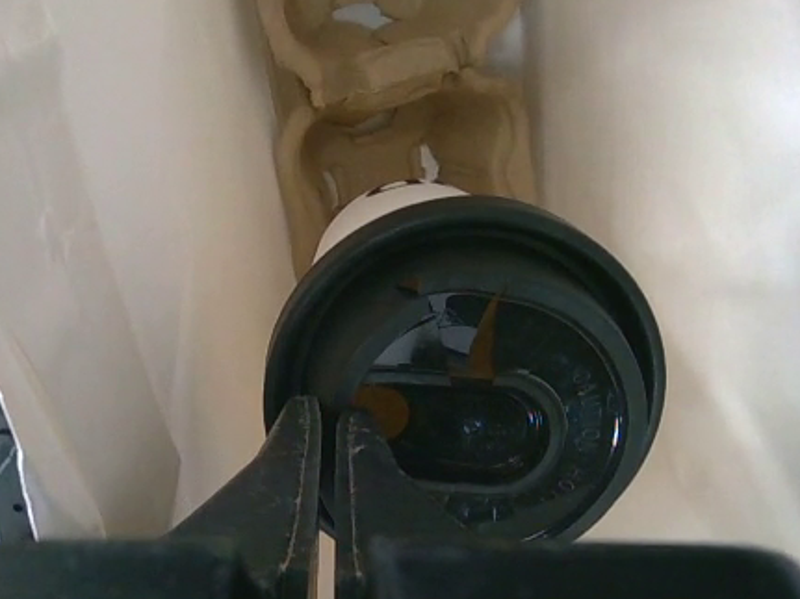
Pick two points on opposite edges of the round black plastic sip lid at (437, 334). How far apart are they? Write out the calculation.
True span ~ 7.7 cm
Opposite edges: (312, 271), (649, 442)
Span in the image = sqrt((649 - 312)**2 + (442 - 271)**2) = 378 px
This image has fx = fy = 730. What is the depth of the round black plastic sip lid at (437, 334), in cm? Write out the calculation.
Distance = focal length * true span / span in the image = 730 * 7.7 / 378 = 14.9 cm
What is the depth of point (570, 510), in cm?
15.4
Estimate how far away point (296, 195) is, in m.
0.279
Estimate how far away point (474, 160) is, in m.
0.303
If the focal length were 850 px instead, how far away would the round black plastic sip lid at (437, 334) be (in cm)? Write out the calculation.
Distance = focal length * true span / span in the image = 850 * 7.7 / 378 = 17.3 cm
